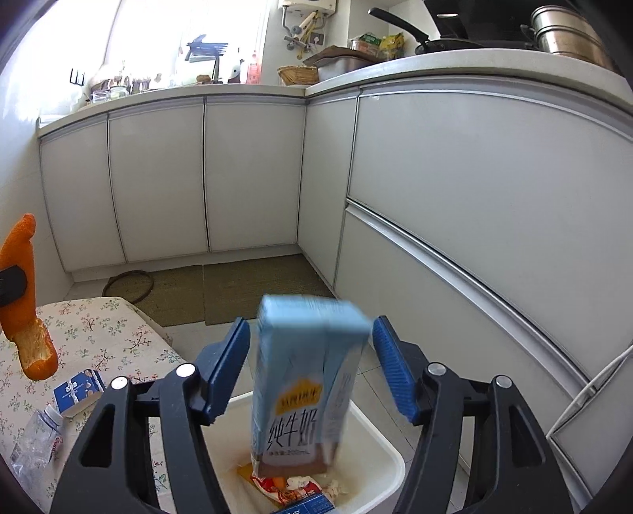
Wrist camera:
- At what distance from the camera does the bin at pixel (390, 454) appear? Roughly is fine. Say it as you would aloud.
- twenty-two centimetres
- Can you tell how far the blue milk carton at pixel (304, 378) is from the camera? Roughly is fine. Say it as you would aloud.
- nine centimetres
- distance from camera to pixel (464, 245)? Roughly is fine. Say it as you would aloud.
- thirty-four centimetres
